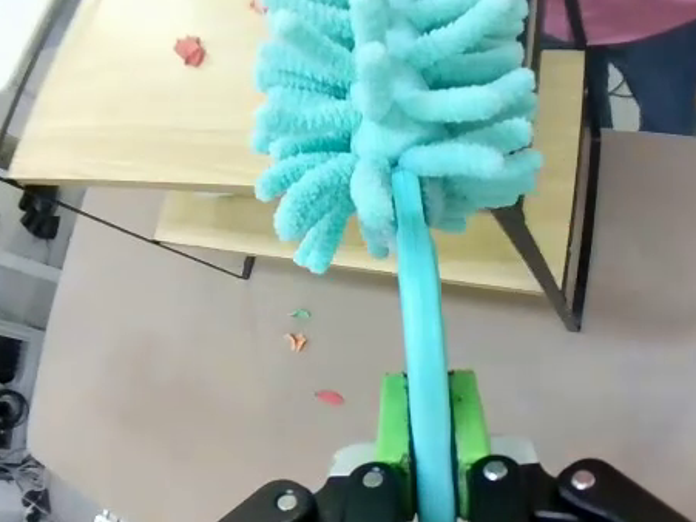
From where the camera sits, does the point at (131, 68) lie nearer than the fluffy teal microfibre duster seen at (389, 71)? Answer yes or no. No.
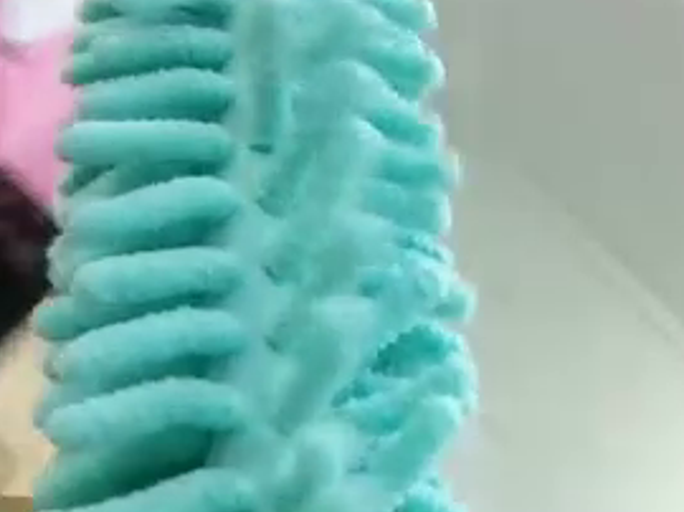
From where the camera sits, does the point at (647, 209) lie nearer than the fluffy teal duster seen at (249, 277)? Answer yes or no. No.
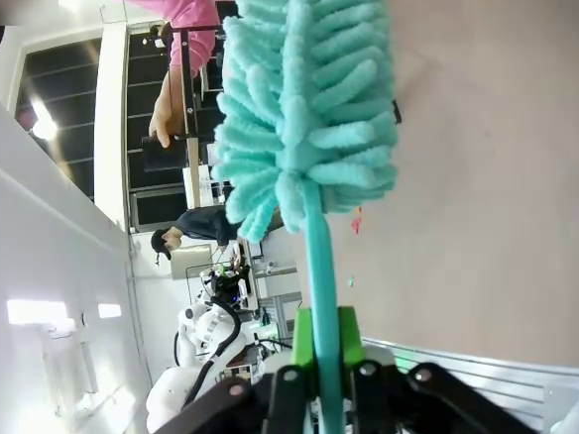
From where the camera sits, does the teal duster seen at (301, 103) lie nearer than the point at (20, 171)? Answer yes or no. Yes.
